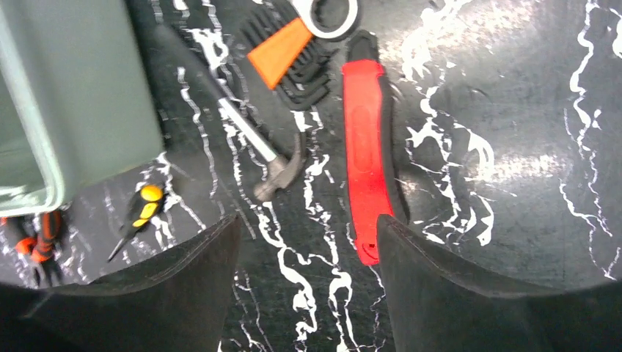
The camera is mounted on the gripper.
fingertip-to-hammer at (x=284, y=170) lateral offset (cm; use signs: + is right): -2
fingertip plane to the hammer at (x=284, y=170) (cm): 8
